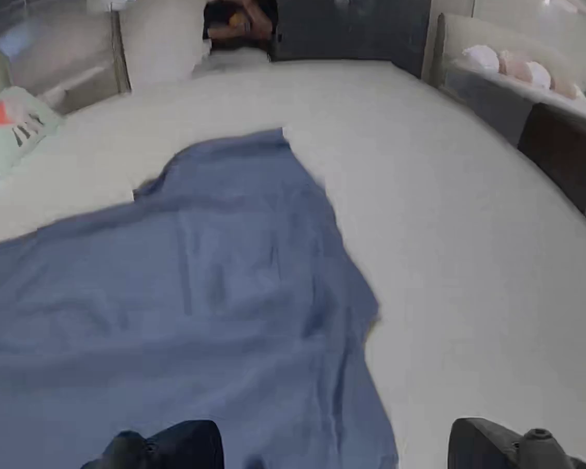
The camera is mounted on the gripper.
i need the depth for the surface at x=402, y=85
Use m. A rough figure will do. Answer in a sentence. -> The photo places the surface at x=402, y=85 at a depth of 0.80 meters.
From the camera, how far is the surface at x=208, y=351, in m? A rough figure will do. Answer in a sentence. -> The surface at x=208, y=351 is at a depth of 0.18 meters.
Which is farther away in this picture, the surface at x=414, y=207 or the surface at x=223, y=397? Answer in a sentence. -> As for the surface at x=414, y=207 and the surface at x=223, y=397, the farther away is the surface at x=414, y=207.
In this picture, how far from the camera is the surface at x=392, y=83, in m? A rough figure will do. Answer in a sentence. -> As far as I can tell, the surface at x=392, y=83 is 0.81 meters from the camera.
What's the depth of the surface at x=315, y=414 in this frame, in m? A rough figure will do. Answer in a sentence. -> The distance from the camera to the surface at x=315, y=414 comes out to 0.14 meters.
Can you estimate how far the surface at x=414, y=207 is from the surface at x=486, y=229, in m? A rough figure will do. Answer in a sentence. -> From the surface at x=486, y=229 to the surface at x=414, y=207 it is 0.08 meters.
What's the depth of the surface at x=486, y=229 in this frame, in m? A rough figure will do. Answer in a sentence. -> The distance between the lens and the surface at x=486, y=229 is 0.26 meters.
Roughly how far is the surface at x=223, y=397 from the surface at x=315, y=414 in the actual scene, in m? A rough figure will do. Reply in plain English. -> Straight-line distance, the surface at x=223, y=397 to the surface at x=315, y=414: 0.06 meters.
